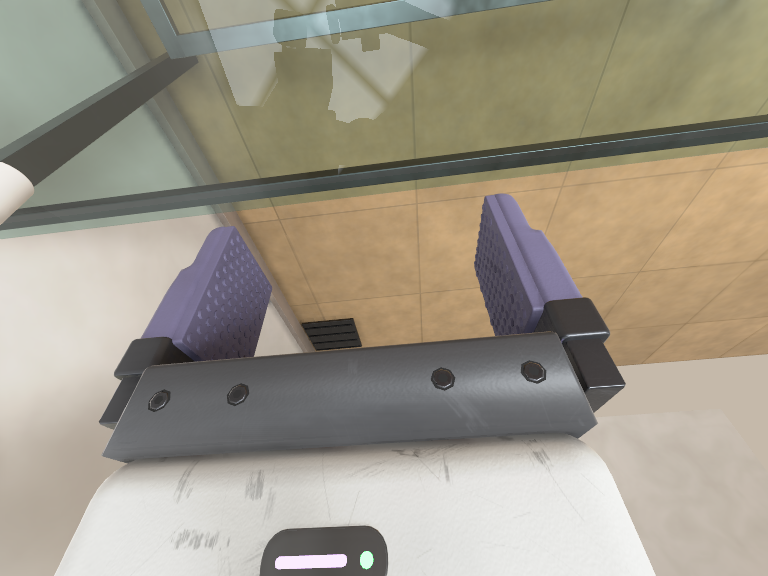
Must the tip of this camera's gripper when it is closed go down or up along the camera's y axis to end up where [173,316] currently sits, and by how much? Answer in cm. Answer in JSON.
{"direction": "down", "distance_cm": 2.5}

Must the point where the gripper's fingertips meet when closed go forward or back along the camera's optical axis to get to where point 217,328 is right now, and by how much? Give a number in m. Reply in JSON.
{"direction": "back", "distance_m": 0.029}

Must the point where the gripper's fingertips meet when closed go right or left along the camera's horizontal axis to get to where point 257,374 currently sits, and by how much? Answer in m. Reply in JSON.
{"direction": "left", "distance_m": 0.020}

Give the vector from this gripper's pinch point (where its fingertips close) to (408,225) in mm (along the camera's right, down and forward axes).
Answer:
(119, -266, 1265)

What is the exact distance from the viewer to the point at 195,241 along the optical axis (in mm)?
1081

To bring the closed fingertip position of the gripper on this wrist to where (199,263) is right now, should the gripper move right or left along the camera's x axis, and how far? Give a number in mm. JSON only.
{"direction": "left", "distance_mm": 55}

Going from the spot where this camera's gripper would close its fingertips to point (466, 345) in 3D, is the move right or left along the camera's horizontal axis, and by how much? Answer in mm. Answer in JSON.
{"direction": "right", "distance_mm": 26}

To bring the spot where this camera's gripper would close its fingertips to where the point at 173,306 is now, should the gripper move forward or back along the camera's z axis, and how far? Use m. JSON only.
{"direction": "back", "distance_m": 0.037}

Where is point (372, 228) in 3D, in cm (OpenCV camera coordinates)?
(-5.2, -27.1, 140.1)

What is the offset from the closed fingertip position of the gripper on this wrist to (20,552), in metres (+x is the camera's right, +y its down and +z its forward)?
(-0.626, 0.479, 0.407)

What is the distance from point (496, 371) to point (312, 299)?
1764mm

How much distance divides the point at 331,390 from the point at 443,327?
202.8cm

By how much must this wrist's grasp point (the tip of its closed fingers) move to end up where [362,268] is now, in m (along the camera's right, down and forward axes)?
(-0.103, -0.084, 1.464)

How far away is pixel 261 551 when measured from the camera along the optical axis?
0.155 feet

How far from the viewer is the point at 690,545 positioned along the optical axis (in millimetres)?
2784

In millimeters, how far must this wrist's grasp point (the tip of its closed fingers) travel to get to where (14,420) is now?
811

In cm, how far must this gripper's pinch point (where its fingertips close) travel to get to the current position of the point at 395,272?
149.7

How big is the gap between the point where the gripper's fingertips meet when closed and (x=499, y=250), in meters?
0.06

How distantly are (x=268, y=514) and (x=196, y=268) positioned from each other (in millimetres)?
82

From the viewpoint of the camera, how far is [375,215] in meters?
1.35
